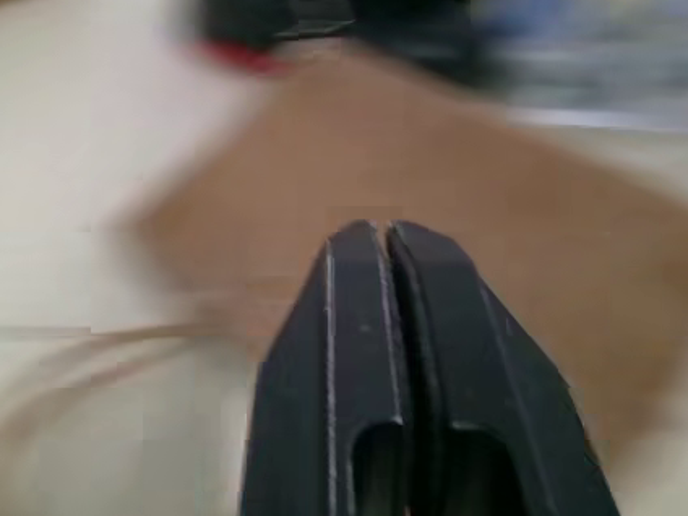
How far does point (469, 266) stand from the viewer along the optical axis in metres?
0.08

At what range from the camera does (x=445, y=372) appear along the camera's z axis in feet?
0.22

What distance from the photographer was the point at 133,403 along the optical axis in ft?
0.71

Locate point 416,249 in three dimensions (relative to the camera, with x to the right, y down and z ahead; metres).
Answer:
(0.009, -0.001, 0.084)

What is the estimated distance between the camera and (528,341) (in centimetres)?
7.2

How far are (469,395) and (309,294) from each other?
0.94 inches

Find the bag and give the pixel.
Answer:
[460,223]

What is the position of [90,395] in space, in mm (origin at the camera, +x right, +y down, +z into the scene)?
(-87, 47, 217)

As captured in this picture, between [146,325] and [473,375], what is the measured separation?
193 millimetres

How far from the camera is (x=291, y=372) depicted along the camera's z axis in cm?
6.8

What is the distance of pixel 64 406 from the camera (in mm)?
213

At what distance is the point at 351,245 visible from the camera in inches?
3.41

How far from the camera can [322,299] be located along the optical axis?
7.7 centimetres

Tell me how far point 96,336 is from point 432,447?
0.20m

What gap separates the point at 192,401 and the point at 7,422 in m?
0.06
